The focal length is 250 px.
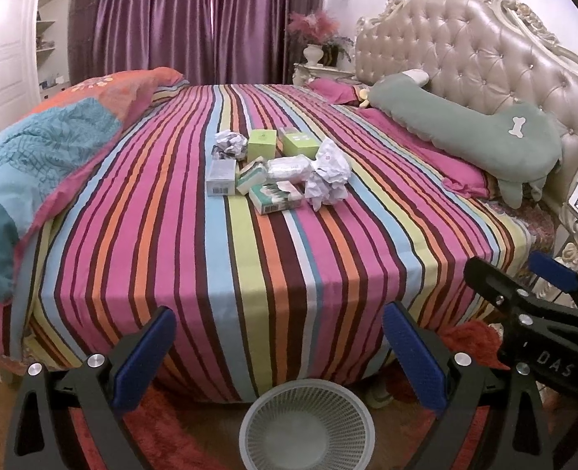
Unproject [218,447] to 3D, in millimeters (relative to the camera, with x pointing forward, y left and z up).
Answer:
(463, 174, -547)

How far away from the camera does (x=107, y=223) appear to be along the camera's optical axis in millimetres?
330

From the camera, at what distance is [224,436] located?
1.606ft

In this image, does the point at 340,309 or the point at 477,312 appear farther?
the point at 477,312

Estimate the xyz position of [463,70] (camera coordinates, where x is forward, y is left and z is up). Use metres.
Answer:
(0.719, -0.760, 0.707)

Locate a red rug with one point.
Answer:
[180,437]

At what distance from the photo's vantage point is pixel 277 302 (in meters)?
0.299

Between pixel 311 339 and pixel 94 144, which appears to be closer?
pixel 311 339

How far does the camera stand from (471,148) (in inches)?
20.89

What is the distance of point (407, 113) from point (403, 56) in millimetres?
709

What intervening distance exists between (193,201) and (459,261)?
0.461 metres

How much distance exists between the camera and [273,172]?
1.406 ft

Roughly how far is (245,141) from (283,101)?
69.4 cm

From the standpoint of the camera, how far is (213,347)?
31.1 centimetres

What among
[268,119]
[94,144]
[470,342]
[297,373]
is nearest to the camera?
[470,342]

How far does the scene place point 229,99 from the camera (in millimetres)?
1011

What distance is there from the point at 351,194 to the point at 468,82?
90.0 centimetres

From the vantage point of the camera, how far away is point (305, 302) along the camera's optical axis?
30.8 centimetres
